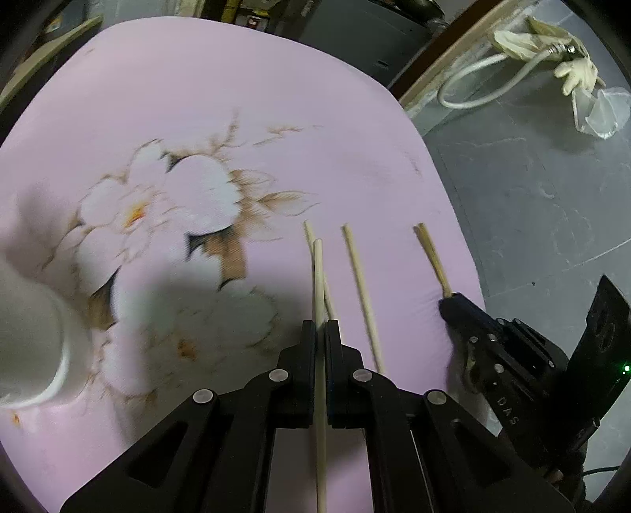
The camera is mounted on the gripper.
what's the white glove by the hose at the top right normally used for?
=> It's normally worn to protect the hand.
For the pink flowered cloth seen at (276, 118) and point (223, 222), whose distance to the camera is larger?
=> the pink flowered cloth seen at (276, 118)
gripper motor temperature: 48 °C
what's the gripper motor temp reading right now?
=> The gripper motor is at 48 °C.
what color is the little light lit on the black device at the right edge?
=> The little light is green.
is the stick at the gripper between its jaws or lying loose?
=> It's between the two black jaws.
